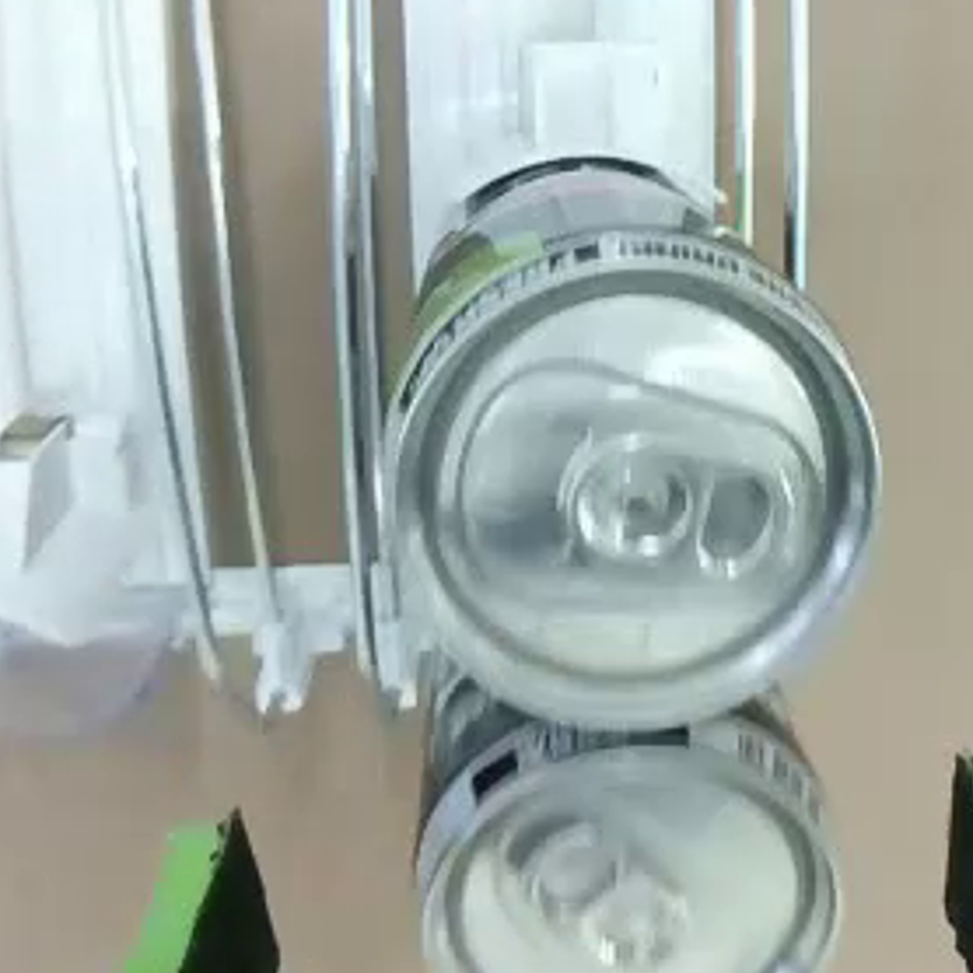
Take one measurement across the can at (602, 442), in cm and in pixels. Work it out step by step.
Physical size ~ 5.4 cm
Edge pixels: (386, 442), (876, 442)
Size in pixels = 876 - 386 = 490 px
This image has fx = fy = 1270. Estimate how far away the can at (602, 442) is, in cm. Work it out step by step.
Distance from the camera = focal length * physical size / size in pixels = 1270 * 5.4 / 490 = 14.0 cm
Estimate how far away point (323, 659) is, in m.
0.30
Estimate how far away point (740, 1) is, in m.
0.26
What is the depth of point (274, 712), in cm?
30.7
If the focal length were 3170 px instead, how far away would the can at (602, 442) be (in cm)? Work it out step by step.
Distance from the camera = focal length * physical size / size in pixels = 3170 * 5.4 / 490 = 34.9 cm
